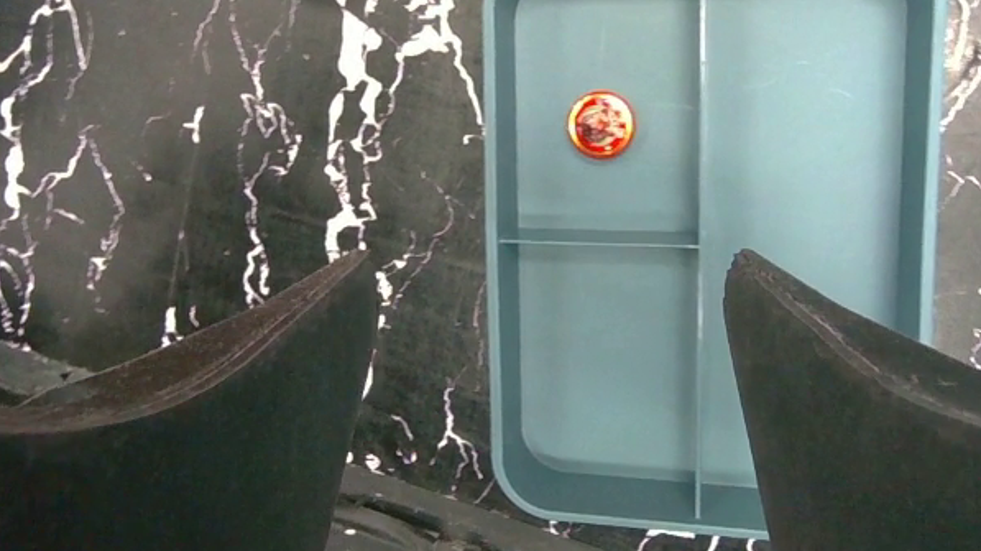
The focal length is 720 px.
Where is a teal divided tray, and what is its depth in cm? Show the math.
Pixel: (763, 37)
Edge pixels: (487, 232), (934, 232)
Size in pixels = 934 − 487 = 447 px
Physical size ≈ 15.5 cm
Distance = focal length × physical size / size in pixels = 720 × 15.5 / 447 = 25.0 cm
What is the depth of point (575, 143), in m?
0.277
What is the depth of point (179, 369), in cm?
8.4
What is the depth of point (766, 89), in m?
0.269
